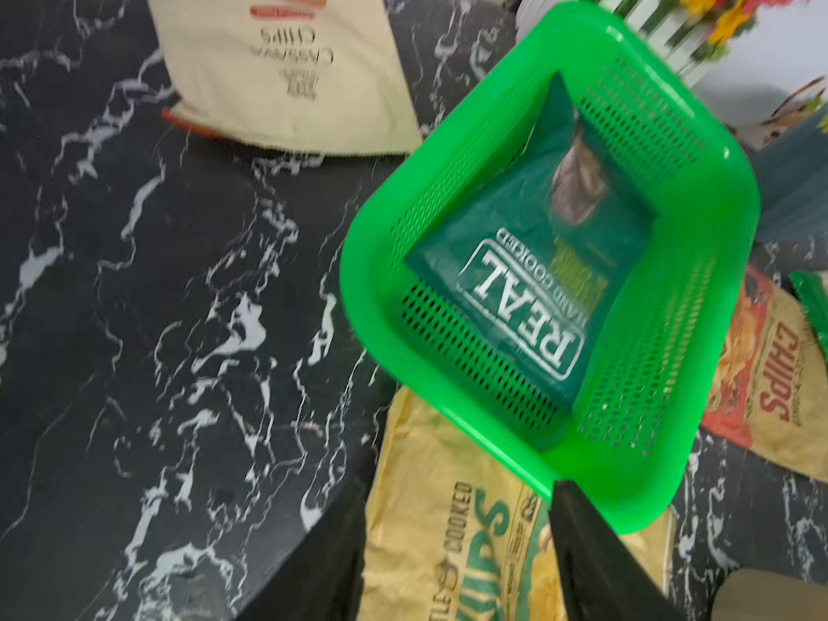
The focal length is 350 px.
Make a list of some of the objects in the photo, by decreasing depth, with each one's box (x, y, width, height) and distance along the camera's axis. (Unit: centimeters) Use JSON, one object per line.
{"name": "dark green chip bag", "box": [406, 76, 247, 332], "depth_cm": 31.8}
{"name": "beige chip bag", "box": [149, 0, 272, 155], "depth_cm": 30.6}
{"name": "yellow flower", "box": [708, 0, 43, 45], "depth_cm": 30.5}
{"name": "green plastic basket", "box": [341, 2, 419, 531], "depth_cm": 26.6}
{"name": "beige chip bag", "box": [358, 388, 318, 233], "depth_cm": 23.1}

